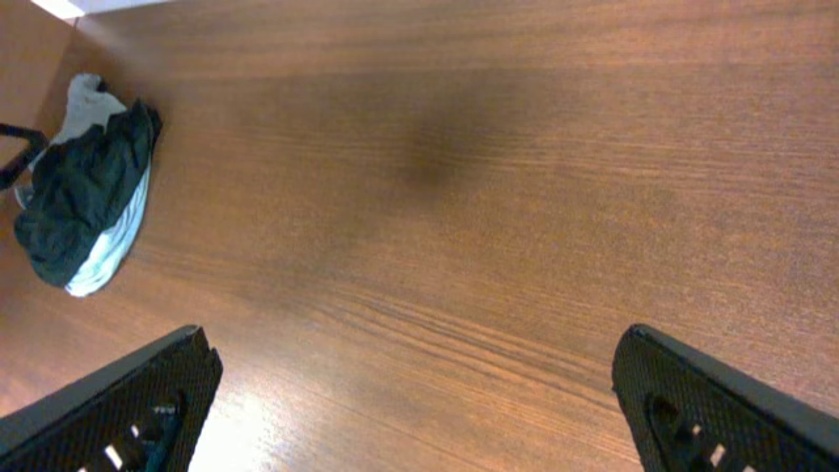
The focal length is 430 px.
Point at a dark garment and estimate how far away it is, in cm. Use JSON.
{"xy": [92, 168], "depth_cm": 59.9}
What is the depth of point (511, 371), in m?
0.331
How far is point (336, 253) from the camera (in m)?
0.430
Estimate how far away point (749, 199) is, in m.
0.294
